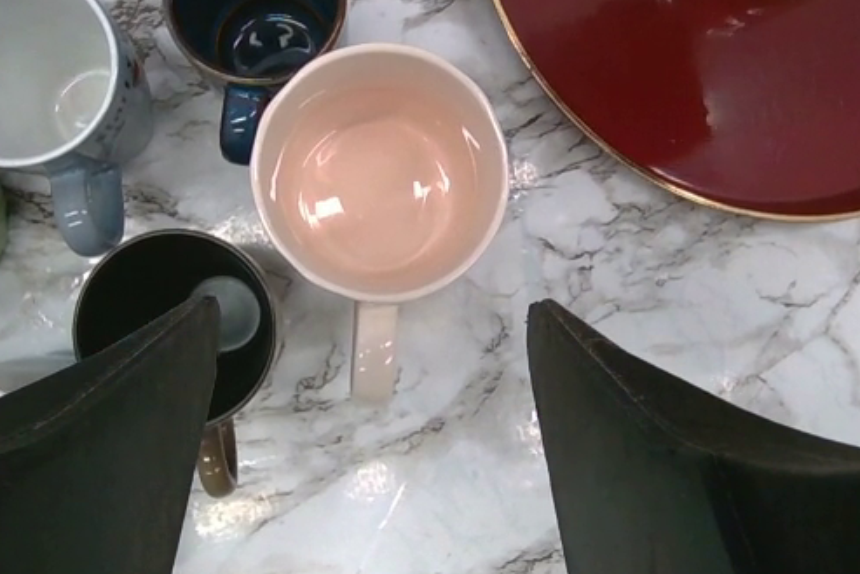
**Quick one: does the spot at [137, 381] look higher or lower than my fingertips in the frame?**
Lower.

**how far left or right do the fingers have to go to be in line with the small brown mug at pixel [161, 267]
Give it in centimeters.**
Left by 8.2 centimeters.

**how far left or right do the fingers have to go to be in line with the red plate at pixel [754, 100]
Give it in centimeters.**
Right by 17.7 centimeters.

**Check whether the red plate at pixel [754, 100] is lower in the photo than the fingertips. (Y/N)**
N.

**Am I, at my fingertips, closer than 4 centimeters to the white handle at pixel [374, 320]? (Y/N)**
N.

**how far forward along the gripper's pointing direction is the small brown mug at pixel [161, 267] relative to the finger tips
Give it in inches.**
2.8 inches.

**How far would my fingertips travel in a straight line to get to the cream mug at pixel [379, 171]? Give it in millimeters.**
174 millimeters.

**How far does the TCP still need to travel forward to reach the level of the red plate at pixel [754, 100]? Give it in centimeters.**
17.7 centimeters.

